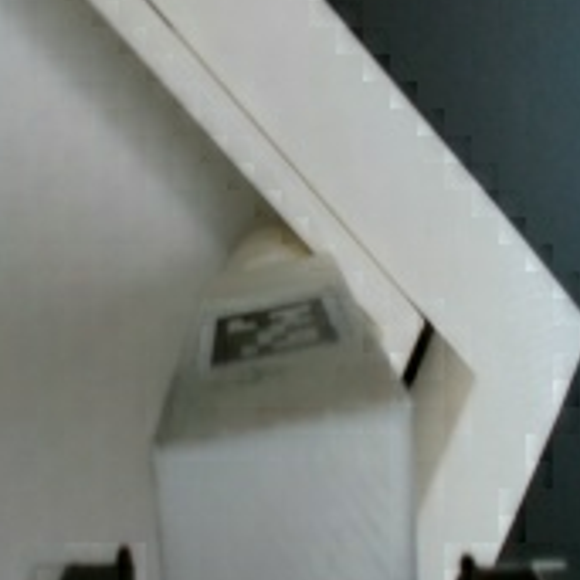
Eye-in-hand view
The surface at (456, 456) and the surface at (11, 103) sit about 0.12 m from each other.
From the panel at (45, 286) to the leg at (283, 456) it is 0.11 m.
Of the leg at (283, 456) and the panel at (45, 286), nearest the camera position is the leg.
